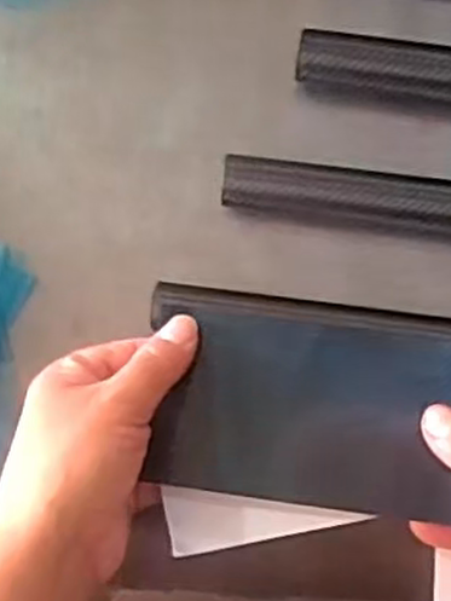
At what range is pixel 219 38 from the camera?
45.1 centimetres

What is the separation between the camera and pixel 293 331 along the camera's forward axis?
39.6 centimetres

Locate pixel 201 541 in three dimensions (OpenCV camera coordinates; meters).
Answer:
(-0.011, 0.109, 0.401)

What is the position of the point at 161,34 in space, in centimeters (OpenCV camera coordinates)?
(-3.1, -12.9, 45.8)

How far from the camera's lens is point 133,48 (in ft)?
1.504

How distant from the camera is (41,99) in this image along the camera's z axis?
1.508 ft

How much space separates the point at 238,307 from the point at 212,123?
0.312ft

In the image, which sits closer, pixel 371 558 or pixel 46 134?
pixel 371 558

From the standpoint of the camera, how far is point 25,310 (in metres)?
0.440

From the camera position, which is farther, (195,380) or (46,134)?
(46,134)

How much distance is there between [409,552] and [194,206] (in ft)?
0.632

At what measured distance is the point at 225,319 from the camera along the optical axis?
40.3 cm

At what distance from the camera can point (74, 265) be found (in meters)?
0.443

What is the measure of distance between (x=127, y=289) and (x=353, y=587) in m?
0.177

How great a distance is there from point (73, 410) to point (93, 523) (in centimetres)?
4.6

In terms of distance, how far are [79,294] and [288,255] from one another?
102mm

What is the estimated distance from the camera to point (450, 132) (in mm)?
432

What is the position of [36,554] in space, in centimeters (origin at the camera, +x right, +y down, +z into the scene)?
(-7.0, 9.4, 33.0)

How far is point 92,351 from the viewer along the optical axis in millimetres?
399
